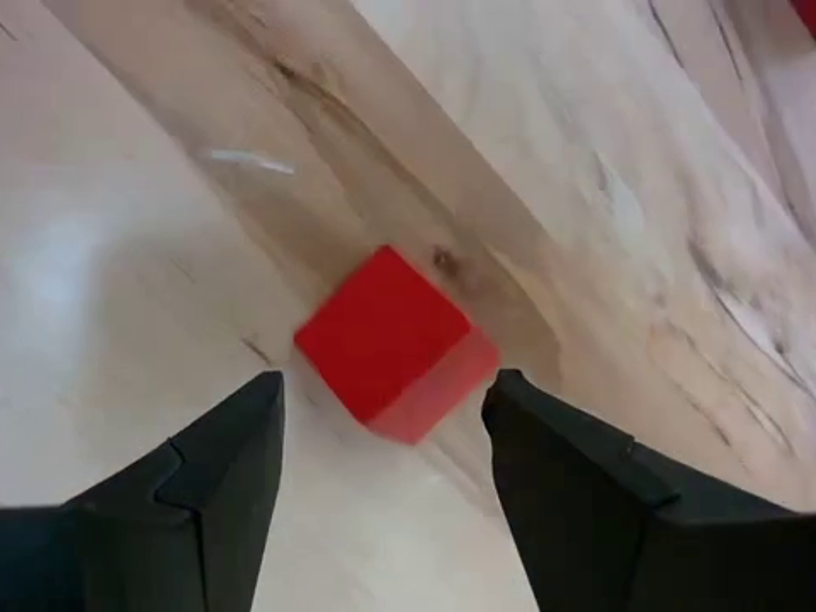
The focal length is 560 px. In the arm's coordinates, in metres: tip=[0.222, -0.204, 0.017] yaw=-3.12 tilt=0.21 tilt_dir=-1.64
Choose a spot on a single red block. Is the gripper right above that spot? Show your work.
Single red block: pixel (395, 345)
Going straight down, the gripper lands at: (392, 383)
Gap right in the image ≈ 0.001 m
Gap up in the image ≈ 0.008 m
Image right, in the arm's axes = (cos(yaw), sin(yaw)) = (cos(-3.12), sin(-3.12)) = (-1.000, -0.022)
Image up, in the arm's axes = (-sin(yaw), cos(yaw)) = (0.022, -1.000)
Move = gap right × image right + gap up × image up = 0.001 × (-1.000, -0.022) + 0.008 × (0.022, -1.000) = (-0.001, -0.008) m
Target = tip + move = (0.222, -0.204) + (-0.001, -0.008) = (0.221, -0.212) m
Distance to move = √((-0.001)² + (-0.008)²) = 0.008 m
Lined up (within 0.02 m)? 0.008 < 0.02, so yes
